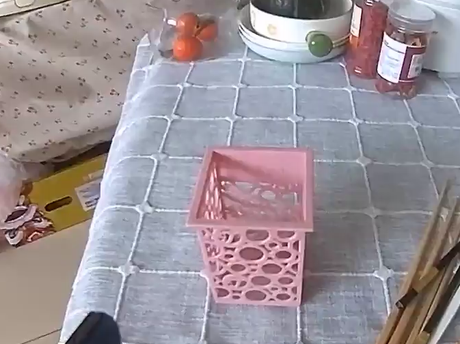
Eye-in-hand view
### Please tell me how long the pink perforated basket seen at (245, 256) is. Answer in a sentence.
The longest side of the pink perforated basket seen at (245, 256) is approximately 0.117m.

### Give the depth of the pink perforated basket seen at (245, 256) relative to the camera. Answer in a sentence.
The depth at the pink perforated basket seen at (245, 256) is 0.274m.

### Tell me the width of the pink perforated basket seen at (245, 256) in the real world. Answer in a sentence.
The pink perforated basket seen at (245, 256) is roughly 0.075m across.

